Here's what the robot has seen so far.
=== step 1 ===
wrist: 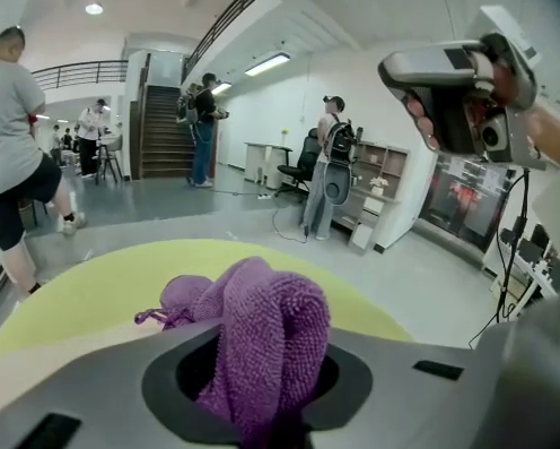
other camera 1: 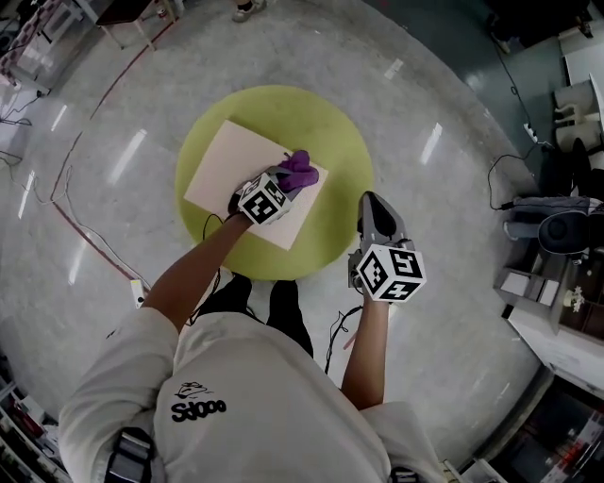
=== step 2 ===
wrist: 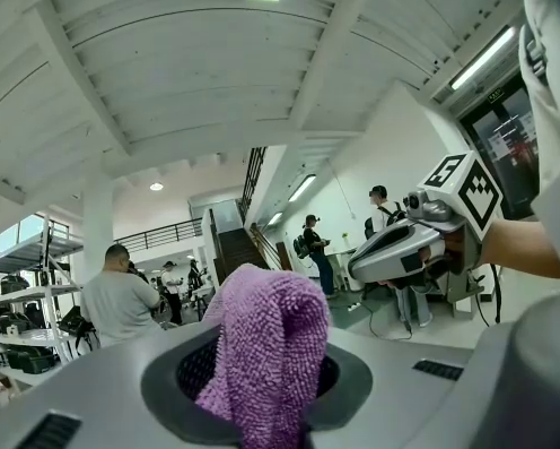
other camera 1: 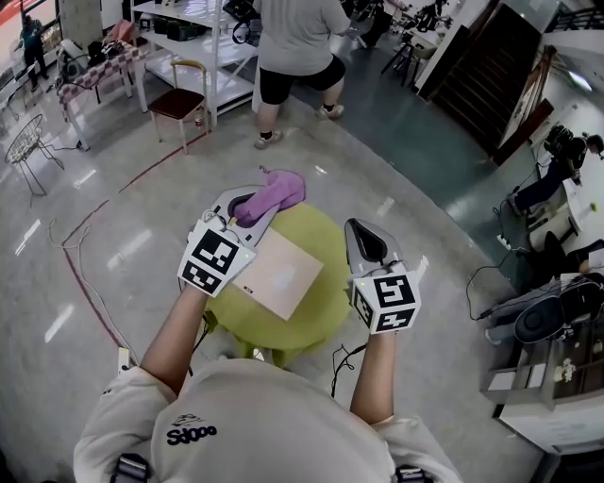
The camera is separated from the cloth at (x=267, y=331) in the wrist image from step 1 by 0.2 ft.
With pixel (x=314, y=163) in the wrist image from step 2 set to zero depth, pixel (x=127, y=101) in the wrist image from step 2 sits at -8.3 ft.
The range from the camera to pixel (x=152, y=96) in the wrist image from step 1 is 11.5 ft.
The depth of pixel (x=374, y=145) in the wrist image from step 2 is 7.8 ft.
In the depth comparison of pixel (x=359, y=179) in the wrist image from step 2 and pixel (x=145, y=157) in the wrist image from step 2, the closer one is pixel (x=145, y=157) in the wrist image from step 2.
